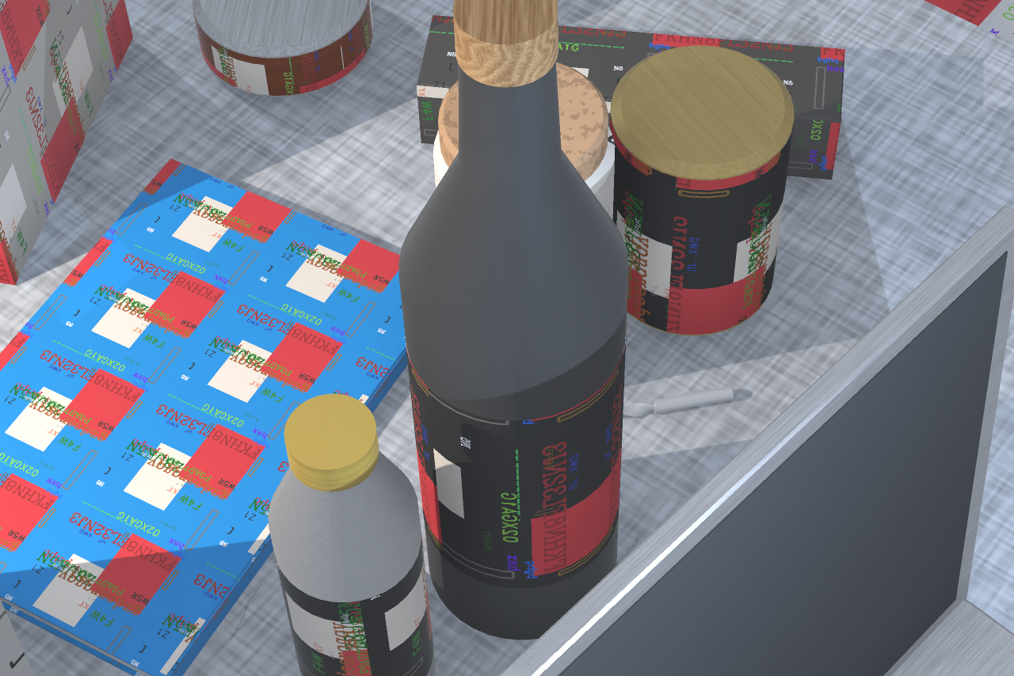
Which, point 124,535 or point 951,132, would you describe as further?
point 951,132

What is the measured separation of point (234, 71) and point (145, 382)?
18.1 centimetres

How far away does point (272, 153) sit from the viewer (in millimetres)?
951

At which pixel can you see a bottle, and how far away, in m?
[349,548], 0.674 m

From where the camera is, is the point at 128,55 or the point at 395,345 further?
the point at 128,55

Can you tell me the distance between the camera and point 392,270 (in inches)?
35.14

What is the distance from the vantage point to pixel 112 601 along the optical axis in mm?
794

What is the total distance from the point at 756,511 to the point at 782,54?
1.281 feet

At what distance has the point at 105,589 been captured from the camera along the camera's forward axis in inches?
31.39

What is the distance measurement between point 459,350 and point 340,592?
3.94 inches

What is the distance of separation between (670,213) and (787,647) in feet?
0.710

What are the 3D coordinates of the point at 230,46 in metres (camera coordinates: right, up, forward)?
(-0.130, 0.137, 0.950)

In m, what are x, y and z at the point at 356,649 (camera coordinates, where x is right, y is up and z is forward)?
(-0.054, -0.111, 0.719)

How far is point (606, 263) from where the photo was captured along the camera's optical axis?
2.128ft

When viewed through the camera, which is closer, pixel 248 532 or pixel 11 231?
pixel 248 532

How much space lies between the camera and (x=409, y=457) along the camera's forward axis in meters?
0.845

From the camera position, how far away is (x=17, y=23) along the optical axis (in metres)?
0.861

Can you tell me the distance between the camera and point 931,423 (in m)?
0.656
